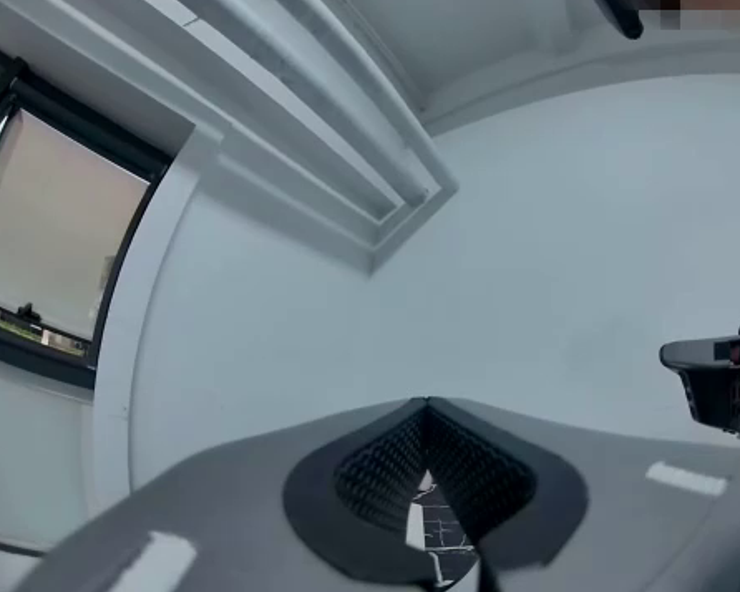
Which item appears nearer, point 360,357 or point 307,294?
point 307,294

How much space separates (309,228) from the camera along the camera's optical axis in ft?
3.74

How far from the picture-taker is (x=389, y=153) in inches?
40.48

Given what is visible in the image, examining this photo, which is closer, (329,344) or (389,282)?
(329,344)

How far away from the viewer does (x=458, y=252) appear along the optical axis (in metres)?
1.06

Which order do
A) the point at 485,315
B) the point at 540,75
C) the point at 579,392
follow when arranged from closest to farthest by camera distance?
the point at 579,392
the point at 485,315
the point at 540,75

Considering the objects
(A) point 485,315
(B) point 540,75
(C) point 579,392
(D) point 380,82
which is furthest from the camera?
(B) point 540,75

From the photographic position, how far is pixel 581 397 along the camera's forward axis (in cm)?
58.8

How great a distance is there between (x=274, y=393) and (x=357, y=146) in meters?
1.07

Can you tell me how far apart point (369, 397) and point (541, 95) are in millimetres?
1918

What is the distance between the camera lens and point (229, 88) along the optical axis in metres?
0.77

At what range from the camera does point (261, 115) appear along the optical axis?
2.928ft

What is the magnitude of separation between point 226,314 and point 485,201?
45.91 inches

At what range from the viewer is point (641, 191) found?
537mm

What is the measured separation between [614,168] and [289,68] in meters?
1.30

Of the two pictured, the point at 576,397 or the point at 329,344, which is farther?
the point at 329,344

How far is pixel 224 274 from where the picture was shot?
2.826 ft

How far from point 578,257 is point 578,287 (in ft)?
0.38

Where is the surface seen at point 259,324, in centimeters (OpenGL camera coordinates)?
(-41.9, -10.8, -94.9)

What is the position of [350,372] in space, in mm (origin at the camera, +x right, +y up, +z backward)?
(-101, -380, -1250)

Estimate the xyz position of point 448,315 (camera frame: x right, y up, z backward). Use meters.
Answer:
(0.329, -0.088, -1.017)

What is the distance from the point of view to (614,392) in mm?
515

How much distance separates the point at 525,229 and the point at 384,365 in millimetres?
887
